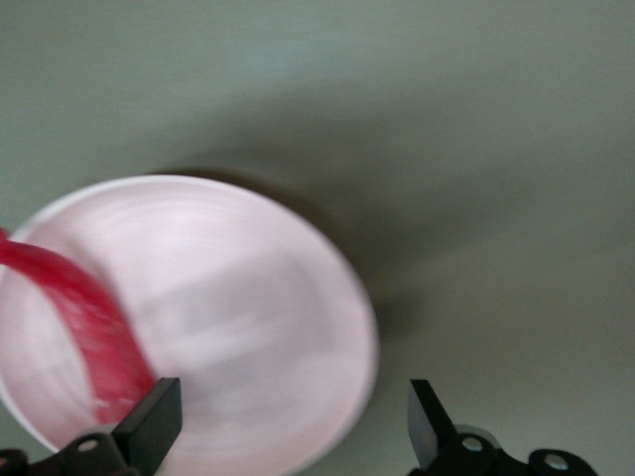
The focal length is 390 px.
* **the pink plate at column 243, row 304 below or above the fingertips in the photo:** above
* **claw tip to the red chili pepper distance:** 10.5 cm
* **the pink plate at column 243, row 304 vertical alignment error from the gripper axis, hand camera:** up: 2.2 cm
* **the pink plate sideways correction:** left: 3.3 cm
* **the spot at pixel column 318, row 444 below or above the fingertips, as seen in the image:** below
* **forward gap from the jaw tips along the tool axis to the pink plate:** 5.5 cm
